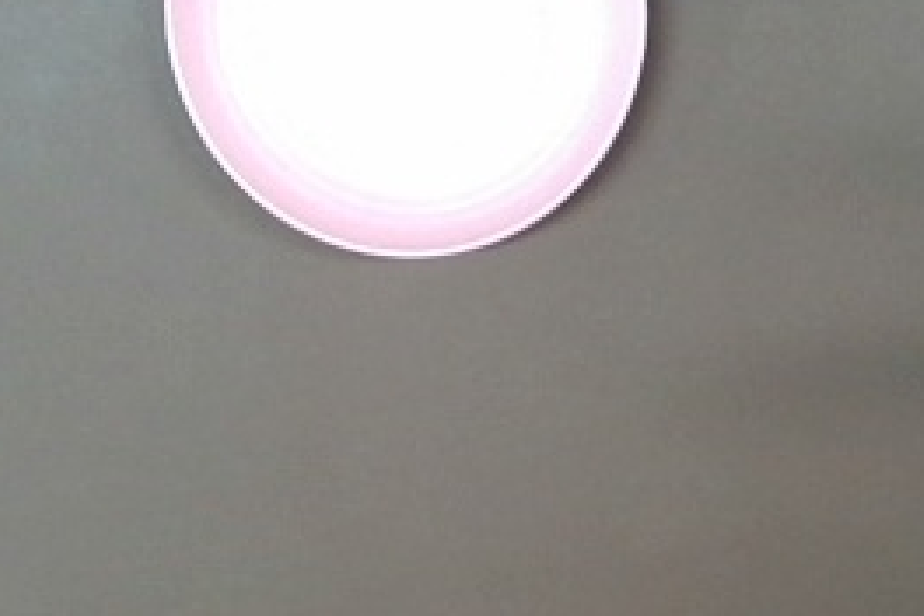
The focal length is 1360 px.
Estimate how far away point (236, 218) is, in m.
0.599
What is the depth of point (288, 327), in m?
0.610
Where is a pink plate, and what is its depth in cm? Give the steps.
Location: (407, 8)
Opposite edges: (162, 10), (649, 10)
Size in pixels = 649 - 162 = 487 px
Actual size ≈ 19.9 cm
Distance from the camera = focal length · actual size / size in pixels = 1360 · 19.9 / 487 = 55.6 cm
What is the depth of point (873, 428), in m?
0.620
